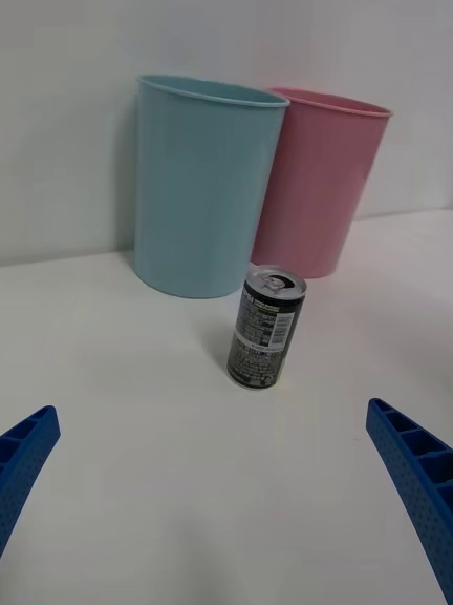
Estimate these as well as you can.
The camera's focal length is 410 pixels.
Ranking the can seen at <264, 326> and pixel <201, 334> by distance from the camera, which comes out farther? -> Pixel <201, 334>
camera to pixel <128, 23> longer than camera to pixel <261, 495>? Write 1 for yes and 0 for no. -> 1
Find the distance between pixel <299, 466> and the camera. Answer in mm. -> About 311 millimeters
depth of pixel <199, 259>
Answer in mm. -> About 468 millimeters
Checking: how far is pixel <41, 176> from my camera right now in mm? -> About 464 millimeters
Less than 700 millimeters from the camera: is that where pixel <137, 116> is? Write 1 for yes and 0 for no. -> 1
